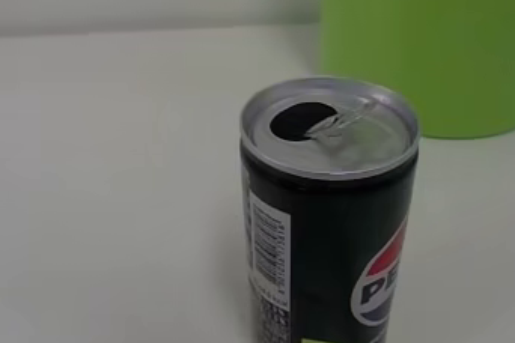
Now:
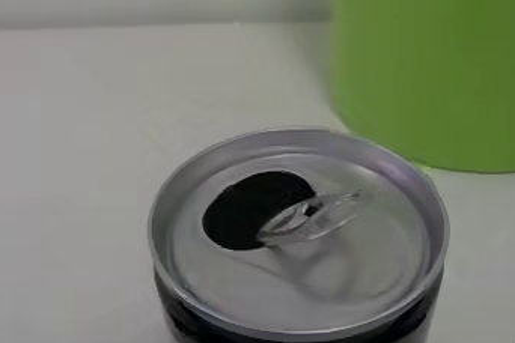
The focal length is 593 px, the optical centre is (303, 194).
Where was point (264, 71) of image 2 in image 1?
[266, 65]
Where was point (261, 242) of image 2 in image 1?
[307, 137]
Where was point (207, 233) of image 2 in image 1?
[273, 133]
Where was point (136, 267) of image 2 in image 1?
[179, 212]
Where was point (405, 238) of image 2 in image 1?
[395, 133]
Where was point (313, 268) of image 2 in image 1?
[341, 149]
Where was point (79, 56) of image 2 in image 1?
[106, 56]
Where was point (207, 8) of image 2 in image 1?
[213, 14]
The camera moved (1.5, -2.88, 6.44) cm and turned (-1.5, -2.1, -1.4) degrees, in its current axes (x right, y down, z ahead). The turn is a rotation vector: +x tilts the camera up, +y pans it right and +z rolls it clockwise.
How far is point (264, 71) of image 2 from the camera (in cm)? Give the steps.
Same point in image 1: (266, 65)
Lens distortion: small
Without the rotation = (266, 65) rotated by (1.5, 2.1, 1.4) degrees = (291, 48)
Parallax in x = 291 − 264 = 27 px
Pixels from centre = 291 − 303 = -12 px
Depth = (focal length × move right − pixels from centre × move ahead) ÷ parallax = (593 × 1.5 − (-12) × 6.44) ÷ 27 = (889.5 − (-77.28)) ÷ 27 = 966.78 ÷ 27 = 35.8 cm
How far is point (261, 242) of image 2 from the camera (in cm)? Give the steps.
Same point in image 1: (307, 137)
Lens distortion: small
Without the rotation = (307, 137) rotated by (1.5, 2.1, 1.4) degrees = (330, 122)
Parallax in y = 122 − 242 = -120 px
Pixels from centre = 122 − 194 = -72 px
Depth = (focal length × move down − pixels from centre × move ahead) ÷ parallax = (593 × (-2.88) − (-72) × 6.44) ÷ (-120) = (-1707.84 − (-463.68)) ÷ (-120) = -1244.16 ÷ (-120) = 10.4 cm
